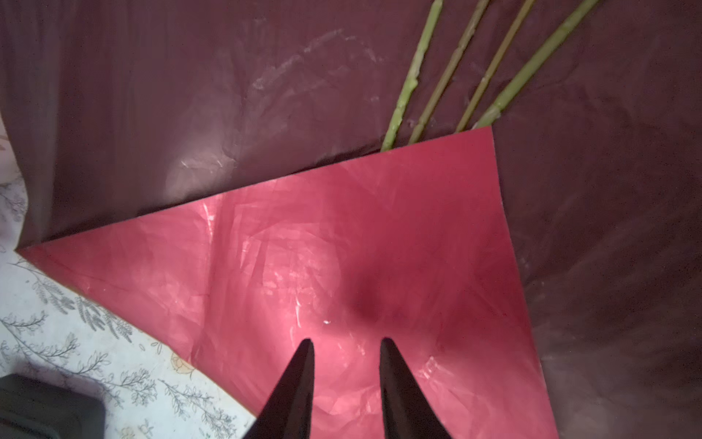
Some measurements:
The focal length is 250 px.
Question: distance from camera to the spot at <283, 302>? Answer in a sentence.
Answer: Judging by eye, the spot at <283, 302> is 133 millimetres from the camera.

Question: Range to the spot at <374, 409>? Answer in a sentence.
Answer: The spot at <374, 409> appears at a camera distance of 134 millimetres.

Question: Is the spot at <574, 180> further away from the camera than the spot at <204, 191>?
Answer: No.

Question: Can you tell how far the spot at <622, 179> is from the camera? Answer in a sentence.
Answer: The estimated depth of the spot at <622, 179> from the camera is 111 millimetres.

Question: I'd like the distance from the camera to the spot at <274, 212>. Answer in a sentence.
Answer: Seen from the camera, the spot at <274, 212> lies at a depth of 130 millimetres.

